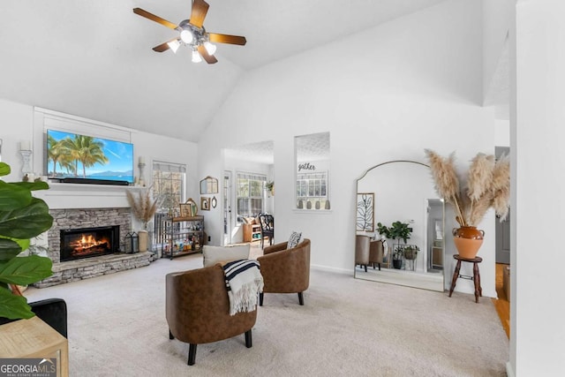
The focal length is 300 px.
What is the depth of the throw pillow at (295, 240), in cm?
390.6
